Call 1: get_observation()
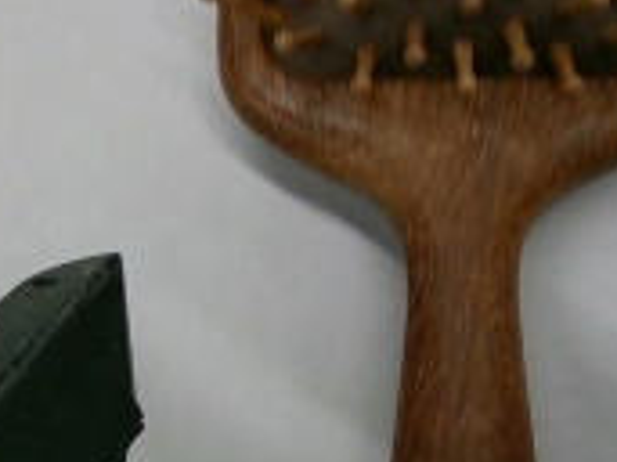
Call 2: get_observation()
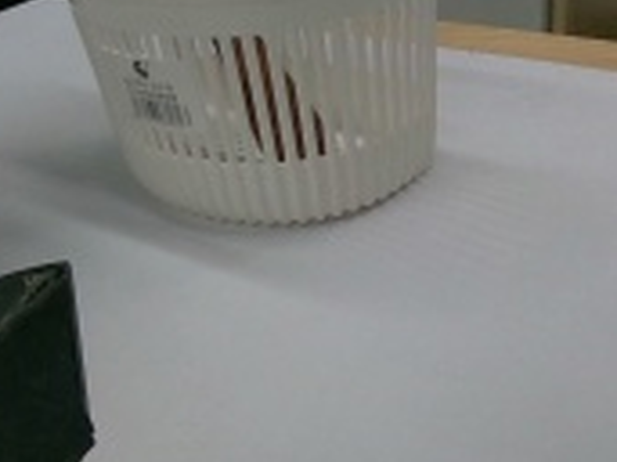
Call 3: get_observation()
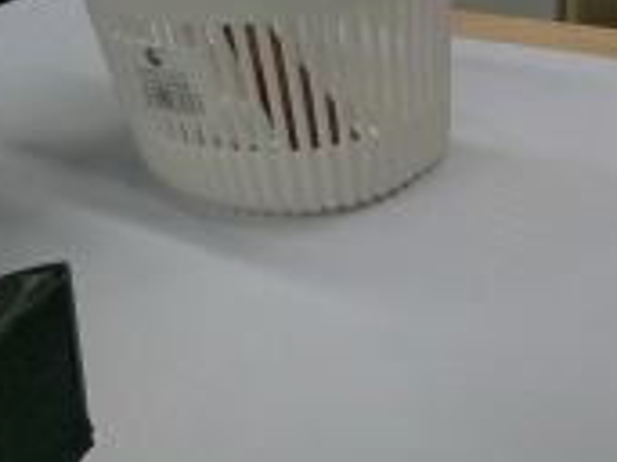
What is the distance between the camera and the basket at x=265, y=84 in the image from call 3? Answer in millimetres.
284 millimetres
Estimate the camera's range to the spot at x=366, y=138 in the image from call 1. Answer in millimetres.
124 millimetres
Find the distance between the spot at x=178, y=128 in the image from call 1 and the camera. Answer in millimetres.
147 millimetres
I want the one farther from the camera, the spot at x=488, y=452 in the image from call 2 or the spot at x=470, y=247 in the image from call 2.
the spot at x=470, y=247 in the image from call 2
